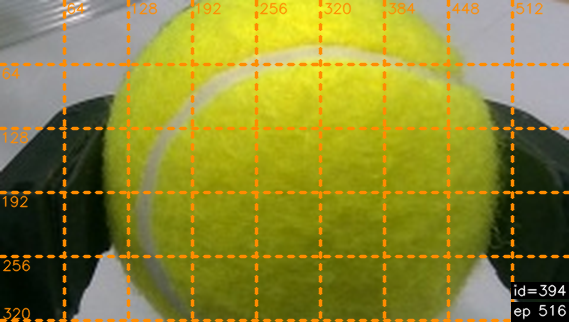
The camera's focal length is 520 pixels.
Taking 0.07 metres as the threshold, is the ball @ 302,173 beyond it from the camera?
Nope

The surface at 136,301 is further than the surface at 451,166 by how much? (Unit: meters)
0.110

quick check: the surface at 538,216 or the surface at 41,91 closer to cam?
surface at 538,216

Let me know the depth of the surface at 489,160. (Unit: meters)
0.070

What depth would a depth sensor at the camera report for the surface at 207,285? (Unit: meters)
0.063

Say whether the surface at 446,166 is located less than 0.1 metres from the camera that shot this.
Yep

